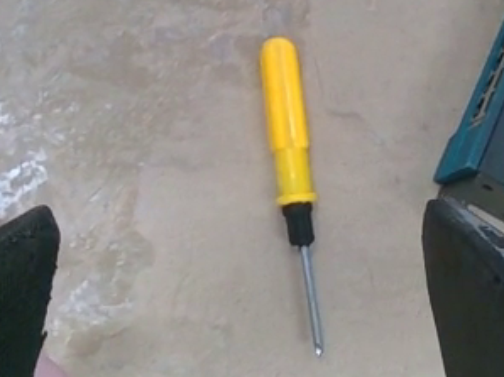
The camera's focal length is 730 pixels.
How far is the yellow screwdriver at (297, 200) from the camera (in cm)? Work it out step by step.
Physical size ~ 14.8 cm
Edges: (274, 37), (319, 355)
Apparent size = sqrt((319 - 274)**2 + (355 - 37)**2) = 321 px
Depth = focal length * physical size / apparent size = 730 * 14.8 / 321 = 33.7 cm
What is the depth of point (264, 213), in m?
0.344
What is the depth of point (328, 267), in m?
0.343
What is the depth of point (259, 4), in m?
0.373
